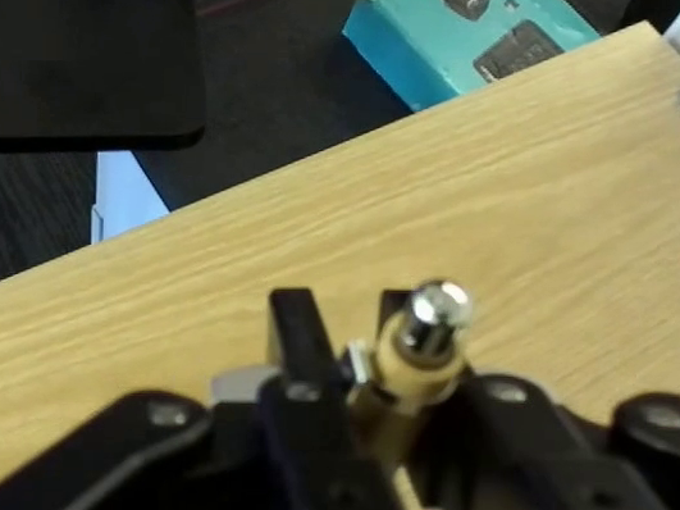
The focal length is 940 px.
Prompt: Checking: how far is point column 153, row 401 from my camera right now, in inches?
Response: ~4.7 inches

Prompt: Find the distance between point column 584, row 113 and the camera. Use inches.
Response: ~23.3 inches

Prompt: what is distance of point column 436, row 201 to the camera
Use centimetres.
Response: ~53.7 centimetres

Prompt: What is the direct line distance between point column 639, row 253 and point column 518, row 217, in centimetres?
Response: ~6.9 centimetres

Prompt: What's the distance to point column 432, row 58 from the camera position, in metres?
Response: ~0.808 metres

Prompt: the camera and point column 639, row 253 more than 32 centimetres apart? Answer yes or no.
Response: yes

